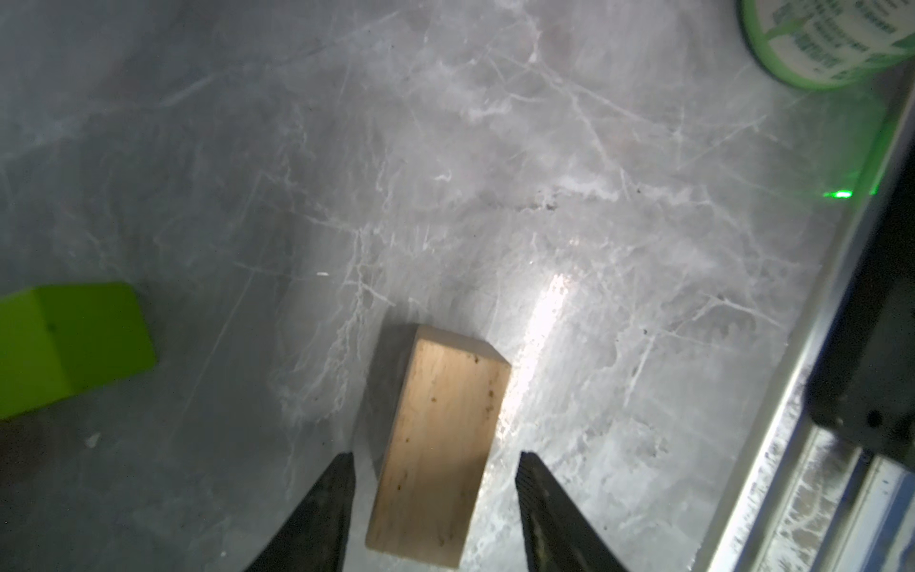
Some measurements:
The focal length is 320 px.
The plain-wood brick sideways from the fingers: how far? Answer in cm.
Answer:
0.2 centimeters to the left
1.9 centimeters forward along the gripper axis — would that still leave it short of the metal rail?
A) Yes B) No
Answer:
A
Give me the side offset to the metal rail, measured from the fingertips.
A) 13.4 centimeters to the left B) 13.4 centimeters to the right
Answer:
B
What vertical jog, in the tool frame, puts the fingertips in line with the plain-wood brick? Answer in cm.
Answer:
1.2 centimeters up
